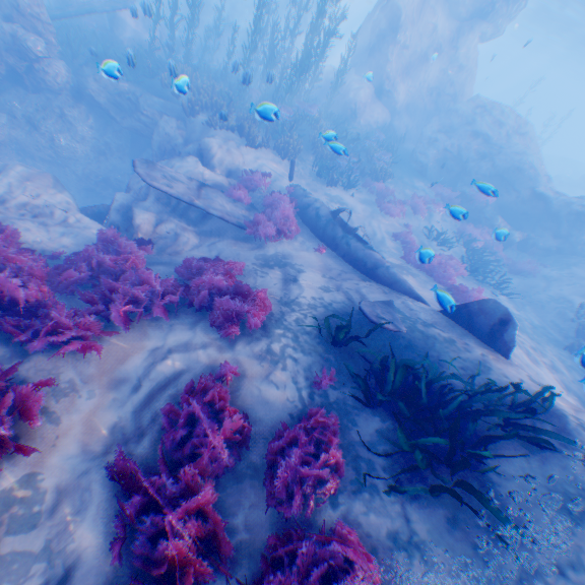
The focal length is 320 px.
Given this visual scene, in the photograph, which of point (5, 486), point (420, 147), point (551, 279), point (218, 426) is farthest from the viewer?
point (420, 147)

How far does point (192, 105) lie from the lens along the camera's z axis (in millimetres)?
14529

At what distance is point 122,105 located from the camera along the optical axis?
1486 centimetres

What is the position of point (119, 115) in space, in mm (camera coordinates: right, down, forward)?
(-7999, -8151, 14974)

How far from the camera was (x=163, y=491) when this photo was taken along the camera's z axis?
3474 mm

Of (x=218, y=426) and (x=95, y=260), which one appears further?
(x=95, y=260)

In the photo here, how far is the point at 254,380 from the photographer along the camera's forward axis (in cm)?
525

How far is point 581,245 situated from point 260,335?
1969 cm

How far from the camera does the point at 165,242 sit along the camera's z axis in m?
9.52

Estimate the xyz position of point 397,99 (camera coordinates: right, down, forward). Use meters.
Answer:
(7.01, -12.94, 22.25)

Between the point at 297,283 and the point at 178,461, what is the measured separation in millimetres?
4989

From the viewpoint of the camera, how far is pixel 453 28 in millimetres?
22203

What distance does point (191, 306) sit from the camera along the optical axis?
255 inches

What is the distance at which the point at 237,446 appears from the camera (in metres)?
4.44

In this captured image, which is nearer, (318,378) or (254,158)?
(318,378)

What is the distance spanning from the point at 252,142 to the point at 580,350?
13.4 m

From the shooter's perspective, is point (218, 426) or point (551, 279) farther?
point (551, 279)

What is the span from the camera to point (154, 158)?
1458 cm

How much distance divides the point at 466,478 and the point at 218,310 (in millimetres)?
4501

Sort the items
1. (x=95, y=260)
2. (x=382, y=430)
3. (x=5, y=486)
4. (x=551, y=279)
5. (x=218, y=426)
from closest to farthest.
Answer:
(x=5, y=486)
(x=218, y=426)
(x=382, y=430)
(x=95, y=260)
(x=551, y=279)

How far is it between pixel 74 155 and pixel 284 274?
13.3 m

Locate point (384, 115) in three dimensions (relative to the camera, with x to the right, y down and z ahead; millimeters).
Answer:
(6165, -11941, 22364)

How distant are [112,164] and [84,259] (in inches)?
466
